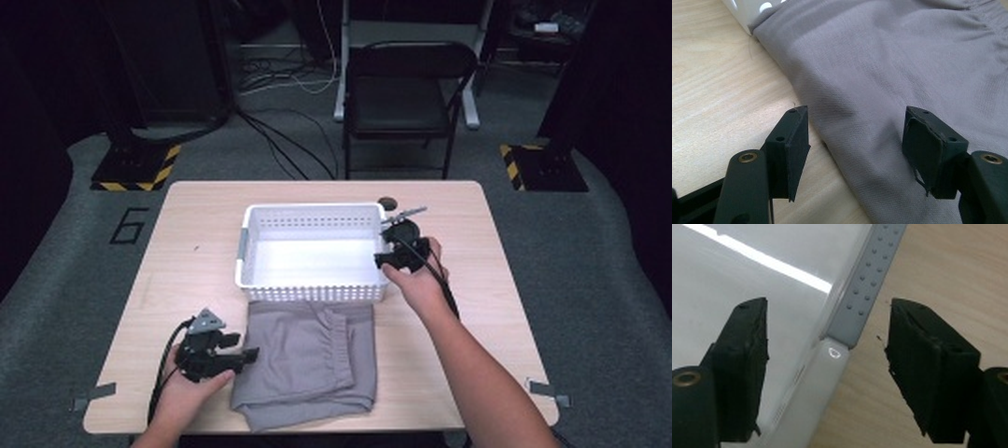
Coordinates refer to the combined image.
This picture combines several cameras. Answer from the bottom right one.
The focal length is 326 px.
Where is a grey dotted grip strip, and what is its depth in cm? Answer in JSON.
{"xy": [872, 265], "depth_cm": 11.7}
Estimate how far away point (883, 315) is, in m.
0.198
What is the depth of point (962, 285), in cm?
20.7
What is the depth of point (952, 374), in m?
0.071
